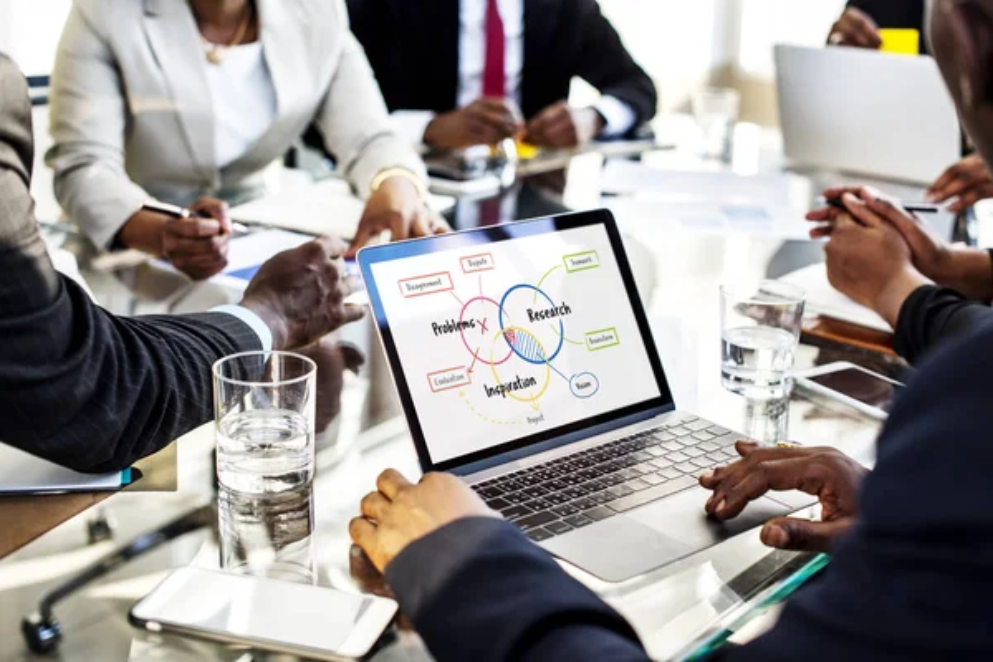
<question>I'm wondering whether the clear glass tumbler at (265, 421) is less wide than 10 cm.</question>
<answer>Yes.</answer>
